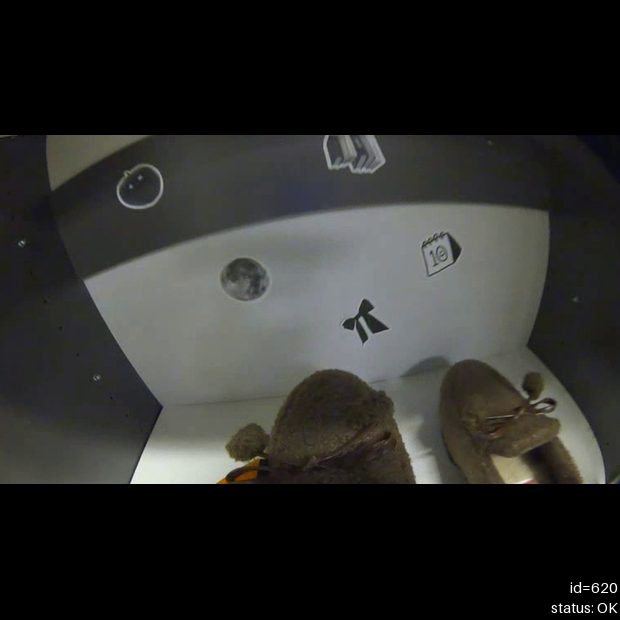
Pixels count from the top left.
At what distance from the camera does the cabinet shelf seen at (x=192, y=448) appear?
0.215 m or so.
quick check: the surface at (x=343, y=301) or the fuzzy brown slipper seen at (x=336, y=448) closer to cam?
Pretty sure it's the fuzzy brown slipper seen at (x=336, y=448).
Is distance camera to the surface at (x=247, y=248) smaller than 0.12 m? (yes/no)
No
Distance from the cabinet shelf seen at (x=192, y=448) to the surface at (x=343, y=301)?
It comes to 0.225 m.
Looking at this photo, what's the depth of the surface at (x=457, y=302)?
Looks like 0.237 m.
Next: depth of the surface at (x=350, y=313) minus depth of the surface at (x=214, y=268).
The surface at (x=350, y=313) is 0.033 m farther back.
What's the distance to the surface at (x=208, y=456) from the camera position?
Estimated at 0.206 m.
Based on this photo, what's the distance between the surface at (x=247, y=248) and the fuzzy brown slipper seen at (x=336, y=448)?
I get 0.168 m.
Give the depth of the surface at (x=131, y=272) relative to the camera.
Somewhere near 0.192 m.
